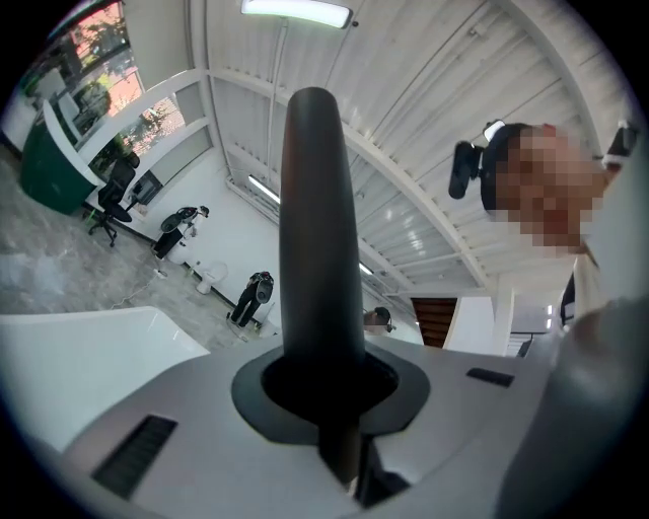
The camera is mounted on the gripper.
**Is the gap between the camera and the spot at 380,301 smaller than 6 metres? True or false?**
true

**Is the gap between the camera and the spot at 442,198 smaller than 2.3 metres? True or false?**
true

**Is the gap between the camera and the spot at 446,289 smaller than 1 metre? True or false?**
false

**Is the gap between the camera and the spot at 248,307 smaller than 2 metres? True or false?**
false

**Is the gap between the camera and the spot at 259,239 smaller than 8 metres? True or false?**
true

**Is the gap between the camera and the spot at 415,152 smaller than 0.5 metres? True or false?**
false

